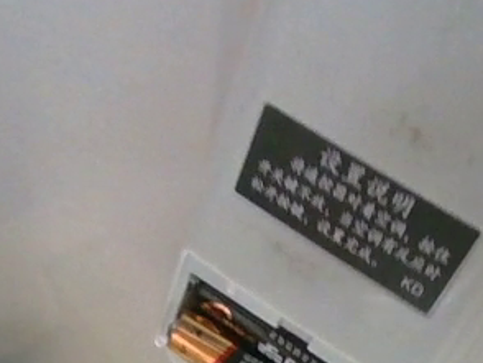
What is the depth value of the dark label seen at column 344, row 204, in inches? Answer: About 3.8 inches.
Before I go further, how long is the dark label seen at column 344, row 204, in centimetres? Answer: About 3.6 centimetres.
